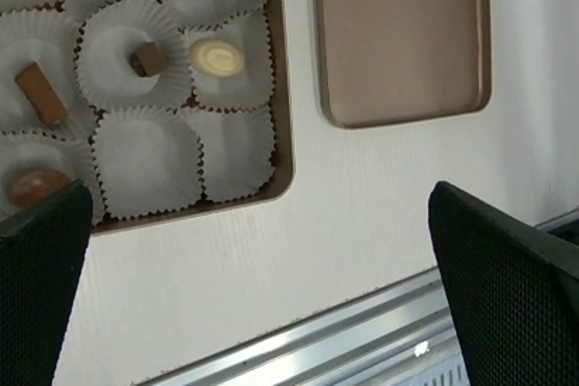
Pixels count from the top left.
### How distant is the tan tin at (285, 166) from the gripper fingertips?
0.22 m

